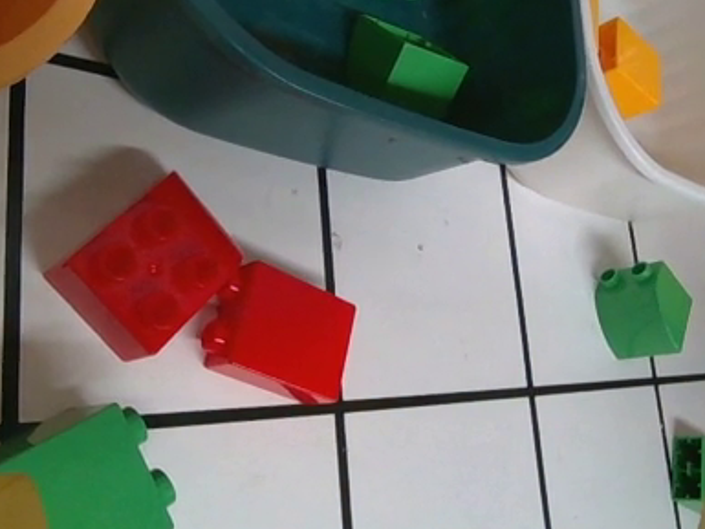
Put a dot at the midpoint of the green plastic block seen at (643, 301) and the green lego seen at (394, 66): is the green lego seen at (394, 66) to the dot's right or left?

left

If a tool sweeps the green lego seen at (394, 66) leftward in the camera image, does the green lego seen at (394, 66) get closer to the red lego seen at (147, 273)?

yes

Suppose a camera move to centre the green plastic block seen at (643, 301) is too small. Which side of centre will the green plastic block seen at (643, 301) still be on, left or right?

right

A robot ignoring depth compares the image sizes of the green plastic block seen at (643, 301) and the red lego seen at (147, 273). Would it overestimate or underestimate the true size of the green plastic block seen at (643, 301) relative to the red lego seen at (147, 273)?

underestimate

